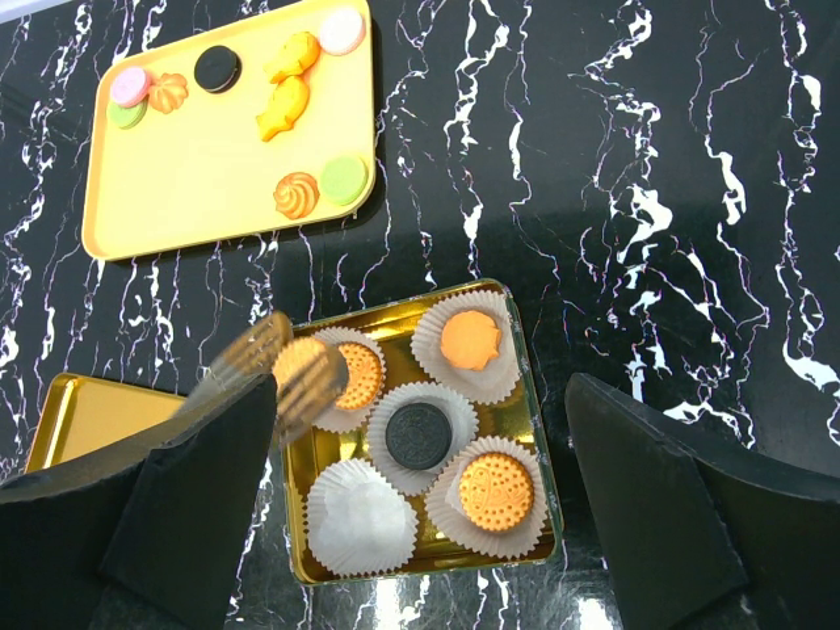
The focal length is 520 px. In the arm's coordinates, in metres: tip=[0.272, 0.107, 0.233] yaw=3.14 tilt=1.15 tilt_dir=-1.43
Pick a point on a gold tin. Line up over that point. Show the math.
Gold tin: pixel (512, 419)
Where the gripper would land: (521, 424)
Gap right in the image ≈ -0.006 m
Gap up in the image ≈ 0.003 m
Image right, in the arm's axes = (cos(yaw), sin(yaw)) = (cos(3.14), sin(3.14)) = (-1.000, 0.002)
Image up, in the arm's axes = (-sin(yaw), cos(yaw)) = (-0.002, -1.000)
Move = gap right × image right + gap up × image up = -0.006 × (-1.000, 0.002) + 0.003 × (-0.002, -1.000) = (0.006, -0.003) m
New position = tip + move = (0.272, 0.107) + (0.006, -0.003) = (0.278, 0.104) m
Length of the move = √(0.006² + (-0.003)²) = 0.007 m
Lined up already (within 0.02 m)? 0.007 < 0.02, so yes
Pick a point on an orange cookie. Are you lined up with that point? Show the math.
Orange cookie: pixel (496, 486)
Where the gripper would land: (521, 424)
Gap right in the image ≈ -0.017 m
Gap up in the image ≈ -0.039 m
Image right, in the arm's axes = (cos(yaw), sin(yaw)) = (cos(3.14), sin(3.14)) = (-1.000, 0.002)
Image up, in the arm's axes = (-sin(yaw), cos(yaw)) = (-0.002, -1.000)
Move = gap right × image right + gap up × image up = -0.017 × (-1.000, 0.002) + (-0.039) × (-0.002, -1.000) = (0.017, 0.039) m
New position = tip + move = (0.272, 0.107) + (0.017, 0.039) = (0.289, 0.146) m
Length of the move = √(0.017² + 0.039²) = 0.043 m
Lined up (within 0.02 m)? 0.043 ≥ 0.02, so no
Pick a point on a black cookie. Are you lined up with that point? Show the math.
Black cookie: pixel (418, 432)
Where the gripper would land: (521, 424)
Gap right in the image ≈ -0.070 m
Gap up in the image ≈ -0.004 m
Image right, in the arm's axes = (cos(yaw), sin(yaw)) = (cos(3.14), sin(3.14)) = (-1.000, 0.002)
Image up, in the arm's axes = (-sin(yaw), cos(yaw)) = (-0.002, -1.000)
Move = gap right × image right + gap up × image up = -0.070 × (-1.000, 0.002) + (-0.004) × (-0.002, -1.000) = (0.070, 0.004) m
New position = tip + move = (0.272, 0.107) + (0.070, 0.004) = (0.342, 0.111) m
Length of the move = √(0.070² + 0.004²) = 0.070 m
Lined up (within 0.02 m)? 0.070 ≥ 0.02, so no
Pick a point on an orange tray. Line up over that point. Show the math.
Orange tray: pixel (185, 177)
Where the gripper would land: (521, 424)
Gap right in the image ≈ -0.301 m
Gap up in the image ≈ 0.237 m
Image right, in the arm's axes = (cos(yaw), sin(yaw)) = (cos(3.14), sin(3.14)) = (-1.000, 0.002)
Image up, in the arm's axes = (-sin(yaw), cos(yaw)) = (-0.002, -1.000)
Move = gap right × image right + gap up × image up = -0.301 × (-1.000, 0.002) + 0.237 × (-0.002, -1.000) = (0.301, -0.238) m
New position = tip + move = (0.272, 0.107) + (0.301, -0.238) = (0.573, -0.131) m
Length of the move = √(0.301² + (-0.238)²) = 0.384 m
Lined up already (within 0.02 m)? 0.384 ≥ 0.02, so no
